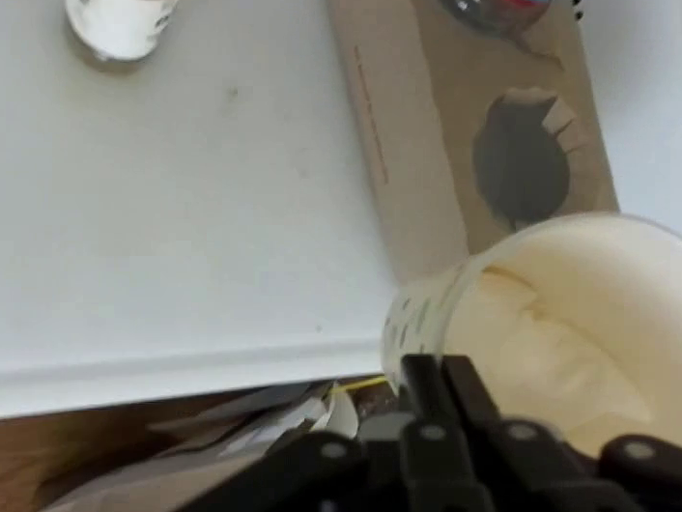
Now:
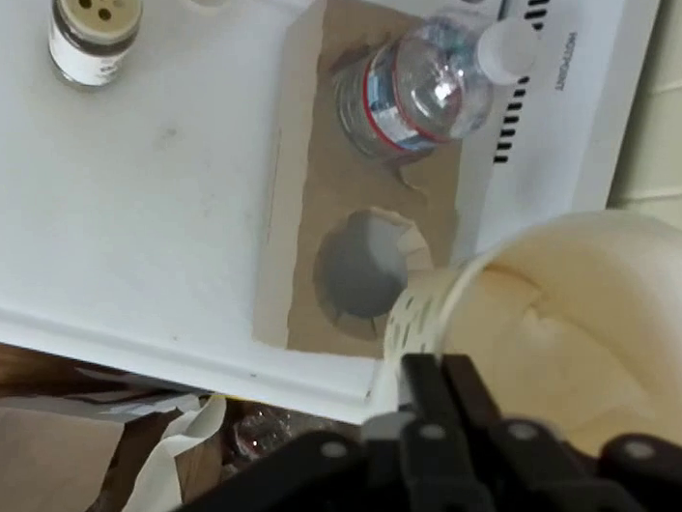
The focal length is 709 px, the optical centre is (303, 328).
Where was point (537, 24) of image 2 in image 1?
out of view
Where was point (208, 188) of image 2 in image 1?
[294, 145]
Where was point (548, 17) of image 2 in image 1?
out of view
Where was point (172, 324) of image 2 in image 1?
[308, 314]
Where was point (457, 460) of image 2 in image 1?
on the gripper
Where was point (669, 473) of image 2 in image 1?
on the gripper
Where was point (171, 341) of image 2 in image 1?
[314, 334]
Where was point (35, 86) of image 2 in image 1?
[65, 84]
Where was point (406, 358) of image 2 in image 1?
on the gripper
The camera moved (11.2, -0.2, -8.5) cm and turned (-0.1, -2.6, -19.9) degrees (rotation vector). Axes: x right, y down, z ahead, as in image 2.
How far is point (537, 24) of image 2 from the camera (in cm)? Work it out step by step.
Match in image 1: out of view, so can't triangulate
Depth by eye ≈ 55.0 cm
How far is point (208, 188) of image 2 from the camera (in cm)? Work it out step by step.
Match in image 1: (294, 145)
Lens distortion: small
Corrected for the turn = (294, 145) rotated by (0.1, 2.6, 19.9) degrees = (389, 157)
Disparity in x = 389 - 208 = 181 px
Pixels from centre = 389 - 303 = 86 px
Depth = (focal length · move right - pixels from centre · move ahead) / disparity = (709 · 11.2 - 86 · (-8.5)) / 181 = (7940.8 - (-731)) / 181 = 8671.8 / 181 = 47.9 cm
